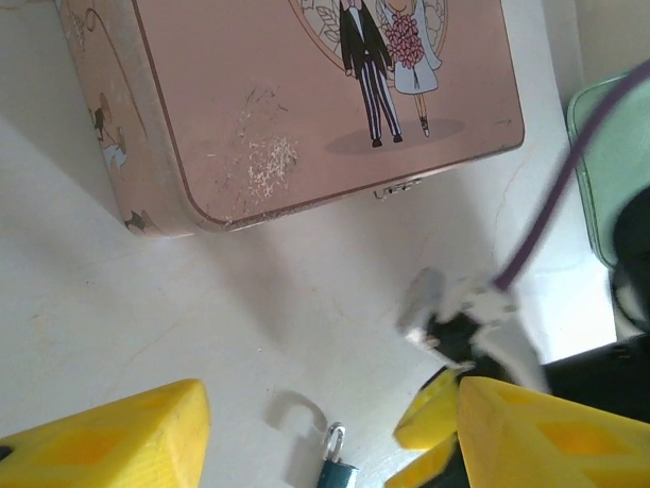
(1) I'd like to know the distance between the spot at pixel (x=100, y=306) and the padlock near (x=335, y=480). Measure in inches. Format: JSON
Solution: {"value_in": 6.9}
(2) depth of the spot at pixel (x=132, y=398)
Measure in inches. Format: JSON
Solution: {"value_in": 3.2}
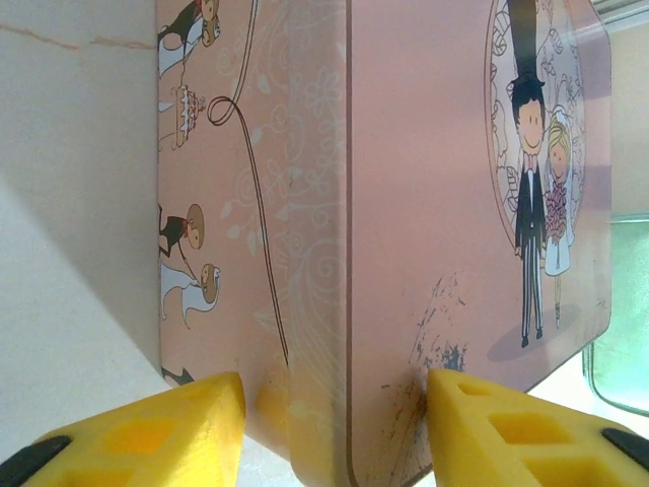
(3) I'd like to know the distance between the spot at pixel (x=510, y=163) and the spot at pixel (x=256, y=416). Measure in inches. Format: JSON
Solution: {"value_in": 4.1}
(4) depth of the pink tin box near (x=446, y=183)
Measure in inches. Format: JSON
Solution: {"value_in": 3.8}
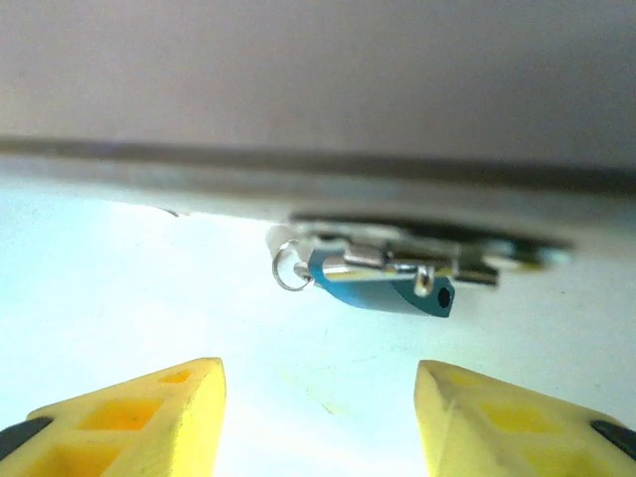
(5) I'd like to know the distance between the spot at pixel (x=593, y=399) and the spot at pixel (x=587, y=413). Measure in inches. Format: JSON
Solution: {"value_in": 1.5}
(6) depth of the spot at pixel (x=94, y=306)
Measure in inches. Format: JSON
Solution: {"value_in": 5.4}
